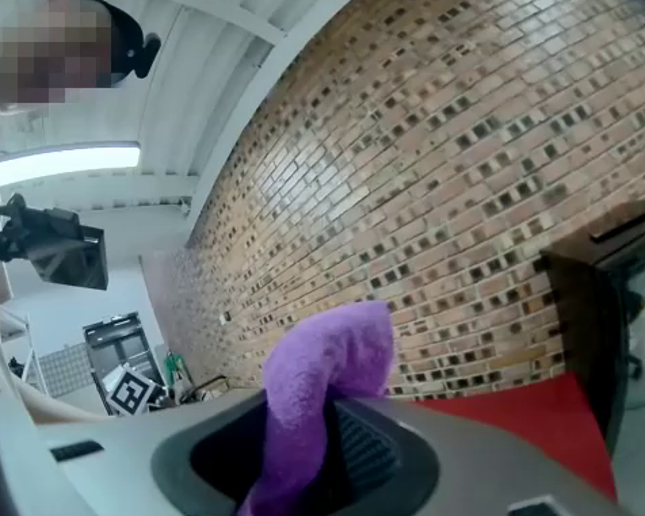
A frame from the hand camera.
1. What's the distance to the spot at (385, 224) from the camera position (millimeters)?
It's roughly 834 millimeters from the lens.
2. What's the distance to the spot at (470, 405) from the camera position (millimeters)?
It's roughly 434 millimeters from the lens.
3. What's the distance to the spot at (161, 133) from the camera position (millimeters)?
It's roughly 1289 millimeters from the lens.
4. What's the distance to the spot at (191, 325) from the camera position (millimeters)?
It's roughly 2622 millimeters from the lens.
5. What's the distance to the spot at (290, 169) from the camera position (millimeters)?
It's roughly 1089 millimeters from the lens.
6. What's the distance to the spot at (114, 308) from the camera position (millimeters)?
It's roughly 3778 millimeters from the lens.
